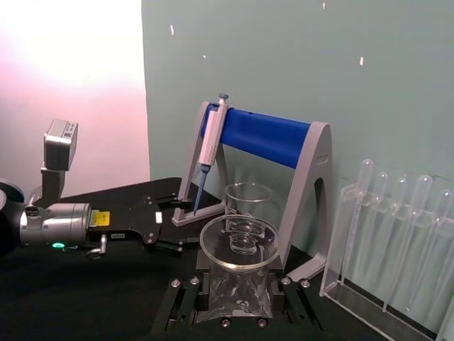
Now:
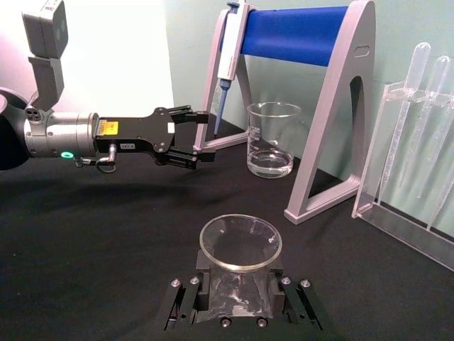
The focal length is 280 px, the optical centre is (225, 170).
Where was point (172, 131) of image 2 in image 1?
[160, 220]
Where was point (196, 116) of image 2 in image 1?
[181, 203]
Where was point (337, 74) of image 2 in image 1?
[304, 175]
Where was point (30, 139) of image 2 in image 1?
[24, 233]
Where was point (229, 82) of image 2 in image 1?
[209, 166]
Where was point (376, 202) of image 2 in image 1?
[340, 280]
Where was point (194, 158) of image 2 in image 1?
[180, 249]
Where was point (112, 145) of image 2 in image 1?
[103, 236]
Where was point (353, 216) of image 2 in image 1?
[321, 294]
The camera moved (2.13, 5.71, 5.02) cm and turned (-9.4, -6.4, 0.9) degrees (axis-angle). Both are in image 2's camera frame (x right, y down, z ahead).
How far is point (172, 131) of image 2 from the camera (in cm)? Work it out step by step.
In image 1: (160, 220)
Lens distortion: small
Corrected for the turn = (160, 220) rotated by (9.4, 6.4, -0.9) degrees = (193, 174)
Disparity in y = 174 - 131 = 43 px
Pixels from centre = 174 - 170 = 4 px
Depth = (focal length · move down - pixels from centre · move ahead) / disparity = (280 · 5.71 - 4 · 5.02) / 43 = (1598.8 - 20.08) / 43 = 1578.72 / 43 = 36.7 cm
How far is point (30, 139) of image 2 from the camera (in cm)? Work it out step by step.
In image 1: (24, 233)
Lens distortion: small
Corrected for the turn = (24, 233) rotated by (9.4, 6.4, -0.9) degrees = (72, 186)
Disparity in y = 186 - 139 = 47 px
Pixels from centre = 186 - 170 = 16 px
Depth = (focal length · move down - pixels from centre · move ahead) / disparity = (280 · 5.71 - 16 · 5.02) / 47 = (1598.8 - 80.32) / 47 = 1518.48 / 47 = 32.3 cm
